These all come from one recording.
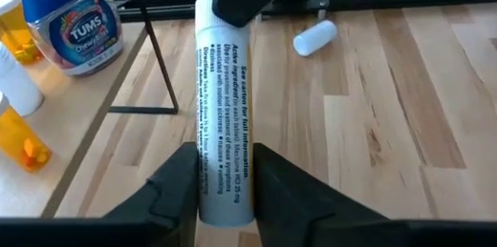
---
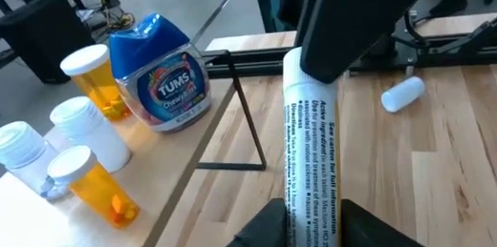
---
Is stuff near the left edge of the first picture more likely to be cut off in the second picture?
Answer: no
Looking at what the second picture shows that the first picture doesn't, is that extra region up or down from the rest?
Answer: up
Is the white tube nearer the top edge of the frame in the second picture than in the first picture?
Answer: no
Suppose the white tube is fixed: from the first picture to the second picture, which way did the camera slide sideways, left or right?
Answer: left
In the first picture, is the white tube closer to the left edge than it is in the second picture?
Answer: yes
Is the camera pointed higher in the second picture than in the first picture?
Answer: yes
